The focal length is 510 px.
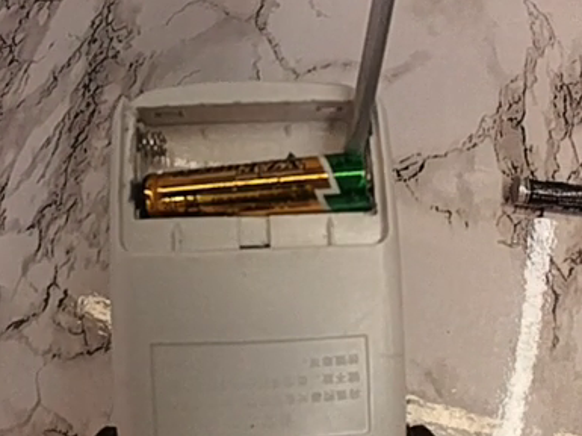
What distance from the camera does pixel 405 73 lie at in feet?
0.635

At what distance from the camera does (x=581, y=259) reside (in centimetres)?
16.2

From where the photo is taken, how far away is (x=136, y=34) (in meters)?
0.211

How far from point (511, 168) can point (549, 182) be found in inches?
0.63

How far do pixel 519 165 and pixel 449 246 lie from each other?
0.141ft

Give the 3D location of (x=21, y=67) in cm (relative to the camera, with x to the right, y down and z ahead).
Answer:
(-12.7, -7.0, 21.0)

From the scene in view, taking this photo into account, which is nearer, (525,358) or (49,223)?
(525,358)

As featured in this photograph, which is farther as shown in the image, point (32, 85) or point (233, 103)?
point (32, 85)

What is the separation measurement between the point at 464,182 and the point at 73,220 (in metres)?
0.144

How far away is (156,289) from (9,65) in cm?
18.8

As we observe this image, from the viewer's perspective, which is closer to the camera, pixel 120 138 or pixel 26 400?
pixel 120 138

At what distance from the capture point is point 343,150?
10.0 cm

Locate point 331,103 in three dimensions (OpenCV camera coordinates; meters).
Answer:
(0.008, -0.022, 0.099)

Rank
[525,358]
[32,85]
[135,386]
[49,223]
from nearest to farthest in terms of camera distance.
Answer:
[135,386], [525,358], [49,223], [32,85]

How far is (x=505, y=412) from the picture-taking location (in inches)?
5.75

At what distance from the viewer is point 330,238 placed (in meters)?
0.091

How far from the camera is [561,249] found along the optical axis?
16.4 centimetres

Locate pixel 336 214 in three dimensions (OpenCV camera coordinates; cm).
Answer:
(0.8, -0.1, 9.3)

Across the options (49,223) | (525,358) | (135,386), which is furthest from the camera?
(49,223)

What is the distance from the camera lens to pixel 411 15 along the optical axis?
0.205m

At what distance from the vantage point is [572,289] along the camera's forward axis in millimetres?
158

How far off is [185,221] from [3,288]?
12.3 centimetres

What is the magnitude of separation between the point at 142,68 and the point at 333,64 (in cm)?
8.0
